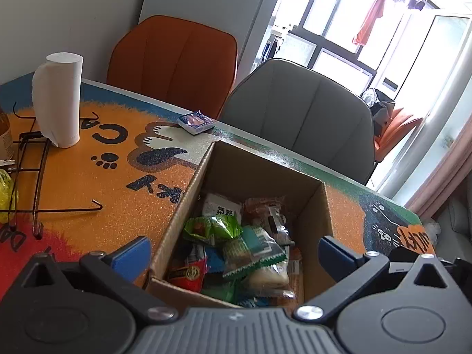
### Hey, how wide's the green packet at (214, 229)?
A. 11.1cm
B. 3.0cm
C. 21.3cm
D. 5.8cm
B

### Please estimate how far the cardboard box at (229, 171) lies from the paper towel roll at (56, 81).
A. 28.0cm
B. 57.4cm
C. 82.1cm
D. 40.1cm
A

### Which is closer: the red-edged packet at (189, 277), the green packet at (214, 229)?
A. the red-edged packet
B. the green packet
A

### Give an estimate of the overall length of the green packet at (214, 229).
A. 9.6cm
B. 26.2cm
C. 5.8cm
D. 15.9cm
C

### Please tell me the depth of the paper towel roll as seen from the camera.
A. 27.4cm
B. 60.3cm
A

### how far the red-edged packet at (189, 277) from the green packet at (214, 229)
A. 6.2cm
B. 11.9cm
A

